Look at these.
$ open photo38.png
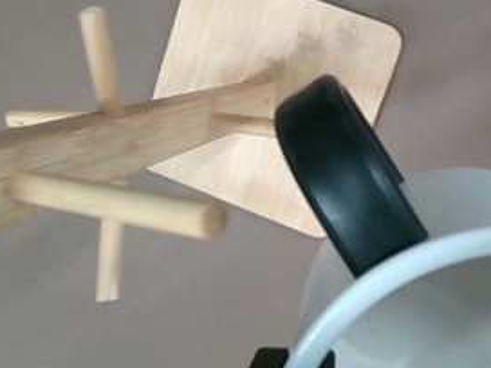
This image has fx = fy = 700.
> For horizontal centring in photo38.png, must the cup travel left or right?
Left.
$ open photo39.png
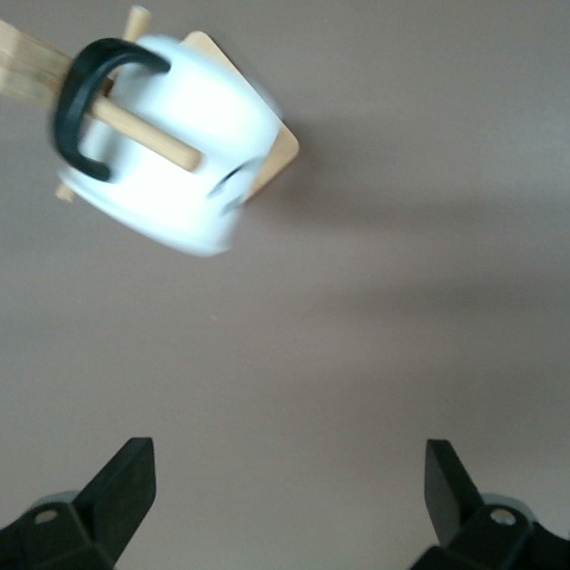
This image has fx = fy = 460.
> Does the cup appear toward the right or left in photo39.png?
Left.
